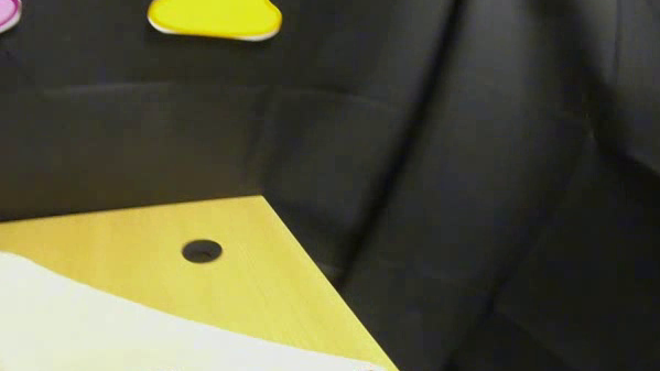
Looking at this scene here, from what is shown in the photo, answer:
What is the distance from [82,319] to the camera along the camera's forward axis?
0.25 m

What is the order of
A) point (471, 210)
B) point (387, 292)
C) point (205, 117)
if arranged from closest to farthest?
point (205, 117)
point (471, 210)
point (387, 292)

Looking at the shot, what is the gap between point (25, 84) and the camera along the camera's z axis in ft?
0.90

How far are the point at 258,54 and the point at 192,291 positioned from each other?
33.1 centimetres

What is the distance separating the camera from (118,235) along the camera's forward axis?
1.263ft

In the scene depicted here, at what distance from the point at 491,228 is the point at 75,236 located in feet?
1.95

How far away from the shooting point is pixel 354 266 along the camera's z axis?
647 mm

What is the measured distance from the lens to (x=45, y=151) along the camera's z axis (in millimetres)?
336

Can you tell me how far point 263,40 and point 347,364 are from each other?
1.376 ft

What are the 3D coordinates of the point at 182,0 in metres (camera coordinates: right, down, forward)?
(-0.152, -0.245, 0.324)

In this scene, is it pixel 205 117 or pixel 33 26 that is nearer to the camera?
pixel 33 26

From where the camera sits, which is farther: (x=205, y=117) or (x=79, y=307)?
(x=205, y=117)

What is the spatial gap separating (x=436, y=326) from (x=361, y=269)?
7.29 inches

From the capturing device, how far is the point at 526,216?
485 millimetres

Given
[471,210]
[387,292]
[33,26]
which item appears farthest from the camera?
[387,292]

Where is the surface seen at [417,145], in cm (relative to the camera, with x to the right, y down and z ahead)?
(13.8, -7.2, 54.3)

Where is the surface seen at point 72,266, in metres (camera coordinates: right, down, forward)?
(-0.288, 0.098, 0.309)

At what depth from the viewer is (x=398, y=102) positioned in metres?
0.53

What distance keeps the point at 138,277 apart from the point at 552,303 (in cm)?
60.1

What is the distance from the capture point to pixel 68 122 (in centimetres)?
33.5

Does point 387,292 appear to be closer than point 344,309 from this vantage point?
No

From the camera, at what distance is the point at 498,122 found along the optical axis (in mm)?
474

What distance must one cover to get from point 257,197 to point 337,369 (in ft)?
1.13
